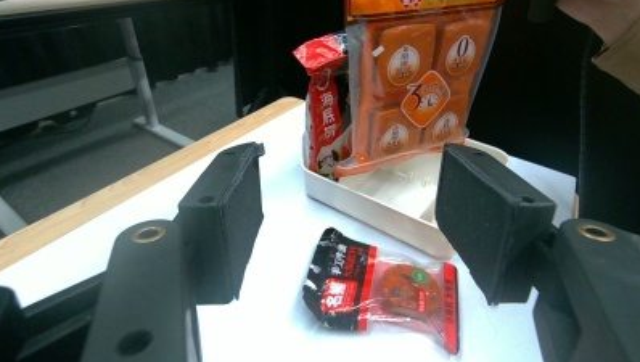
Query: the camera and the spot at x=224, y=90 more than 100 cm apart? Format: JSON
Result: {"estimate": true}
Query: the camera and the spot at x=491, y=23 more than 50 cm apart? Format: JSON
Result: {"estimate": false}
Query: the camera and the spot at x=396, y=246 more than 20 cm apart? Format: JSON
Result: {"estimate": true}
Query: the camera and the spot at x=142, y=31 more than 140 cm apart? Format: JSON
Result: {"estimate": true}
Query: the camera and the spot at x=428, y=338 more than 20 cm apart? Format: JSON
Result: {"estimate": true}
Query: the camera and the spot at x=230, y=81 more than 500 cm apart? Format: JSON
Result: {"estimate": false}
